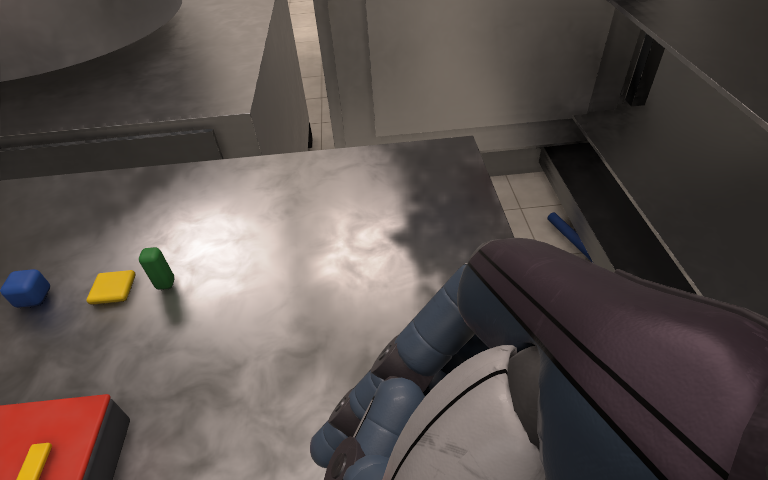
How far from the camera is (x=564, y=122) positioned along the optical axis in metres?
2.059

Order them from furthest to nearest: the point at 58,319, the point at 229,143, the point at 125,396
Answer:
1. the point at 229,143
2. the point at 58,319
3. the point at 125,396

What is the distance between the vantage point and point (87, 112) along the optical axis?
49.37 inches

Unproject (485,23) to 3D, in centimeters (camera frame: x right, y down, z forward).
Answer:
(36.3, -77.4, 172.3)

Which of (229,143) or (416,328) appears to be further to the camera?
(229,143)

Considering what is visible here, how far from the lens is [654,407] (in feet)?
0.178

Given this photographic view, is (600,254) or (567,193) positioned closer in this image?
(600,254)

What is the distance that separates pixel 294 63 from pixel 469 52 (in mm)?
837

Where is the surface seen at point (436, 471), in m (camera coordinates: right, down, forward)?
(0.008, 0.036, 0.074)

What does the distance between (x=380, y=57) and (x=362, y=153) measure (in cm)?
95.3

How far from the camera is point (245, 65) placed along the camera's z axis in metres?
1.406

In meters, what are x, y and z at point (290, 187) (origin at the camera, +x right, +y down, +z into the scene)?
(-0.174, -0.098, 0.898)

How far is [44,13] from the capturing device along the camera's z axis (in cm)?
123.0

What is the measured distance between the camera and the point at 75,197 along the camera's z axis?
35.92 inches

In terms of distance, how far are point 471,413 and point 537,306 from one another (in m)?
0.021

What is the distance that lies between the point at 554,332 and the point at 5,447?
2.091ft

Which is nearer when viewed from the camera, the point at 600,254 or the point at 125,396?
the point at 125,396

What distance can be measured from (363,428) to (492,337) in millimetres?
42

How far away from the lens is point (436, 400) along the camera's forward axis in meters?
0.080

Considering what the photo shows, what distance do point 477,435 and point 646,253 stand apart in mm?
1890

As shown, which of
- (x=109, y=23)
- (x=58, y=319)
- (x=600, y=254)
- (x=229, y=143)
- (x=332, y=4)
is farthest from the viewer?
(x=600, y=254)

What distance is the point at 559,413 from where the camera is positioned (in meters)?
0.063

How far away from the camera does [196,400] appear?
23.63 inches
